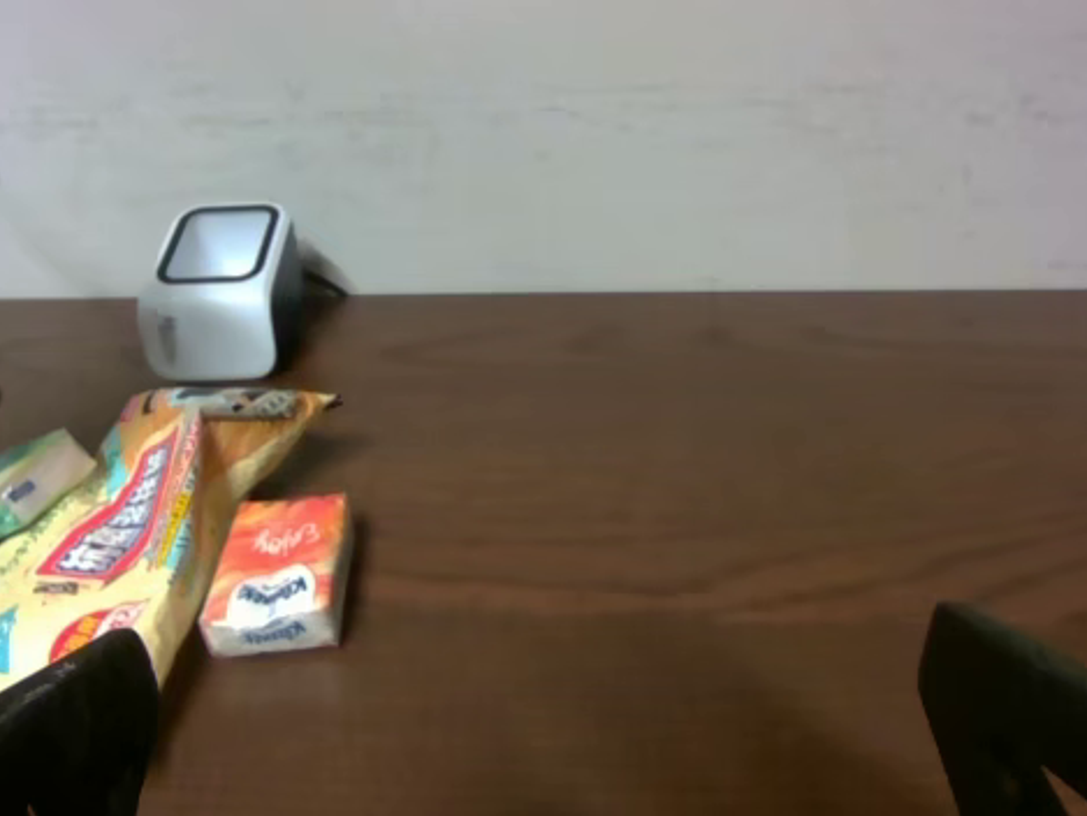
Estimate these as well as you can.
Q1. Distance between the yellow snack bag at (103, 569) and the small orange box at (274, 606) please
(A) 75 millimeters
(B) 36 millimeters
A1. A

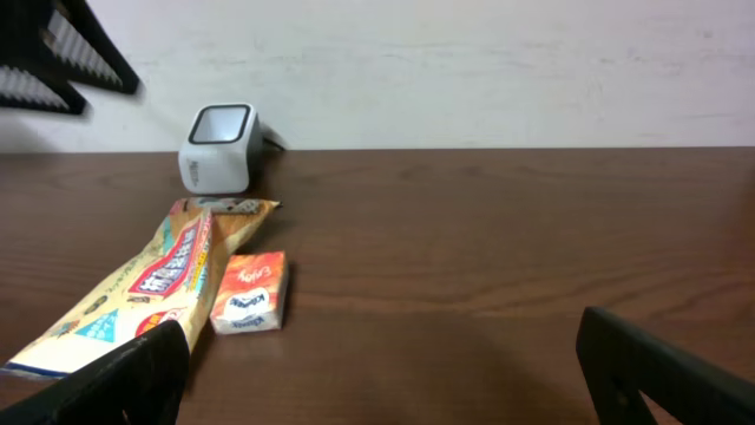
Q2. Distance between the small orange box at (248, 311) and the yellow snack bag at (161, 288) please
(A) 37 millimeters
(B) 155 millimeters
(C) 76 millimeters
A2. C

